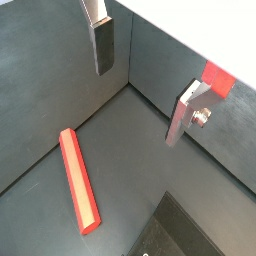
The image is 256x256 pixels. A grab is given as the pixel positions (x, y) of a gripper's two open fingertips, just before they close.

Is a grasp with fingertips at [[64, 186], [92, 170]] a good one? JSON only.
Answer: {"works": true}

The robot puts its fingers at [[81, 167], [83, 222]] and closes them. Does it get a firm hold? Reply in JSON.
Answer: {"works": false, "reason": "too_narrow"}

